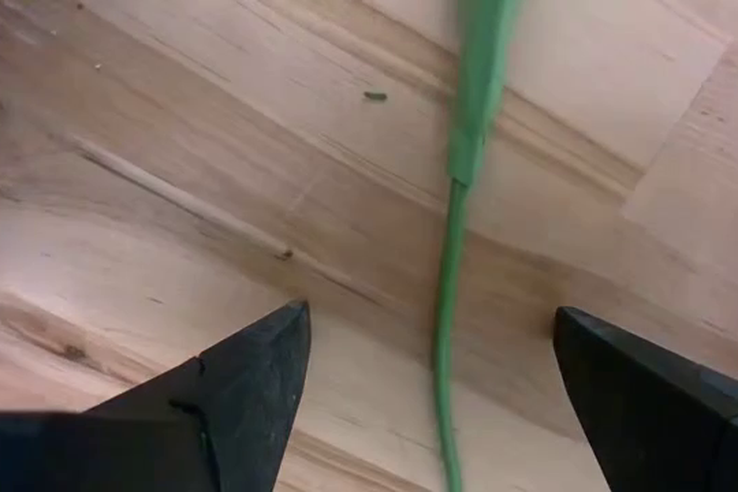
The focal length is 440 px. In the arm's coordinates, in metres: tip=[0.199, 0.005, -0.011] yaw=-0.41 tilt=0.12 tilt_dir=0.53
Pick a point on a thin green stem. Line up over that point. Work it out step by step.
Thin green stem: at (448, 275)
Going straight down, the gripper lands at: (438, 324)
Offset right in the picture ≈ 0.003 m
Offset up in the picture ≈ 0.013 m
Picture right, in the arm's axes = (cos(yaw), sin(yaw)) = (cos(-0.41), sin(-0.41)) = (0.917, -0.399)
Picture up, in the arm's axes = (-sin(yaw), cos(yaw)) = (0.399, 0.917)
Move = offset right × picture right + offset up × picture up = 0.003 × (0.917, -0.399) + 0.013 × (0.399, 0.917) = (0.008, 0.011) m
Goal = tip + move = (0.199, 0.005) + (0.008, 0.011) = (0.207, 0.016) m
Length of the move = √(0.008² + 0.011²) = 0.014 m
Lined up before moving (within 0.02 m)? 0.014 < 0.02, so yes
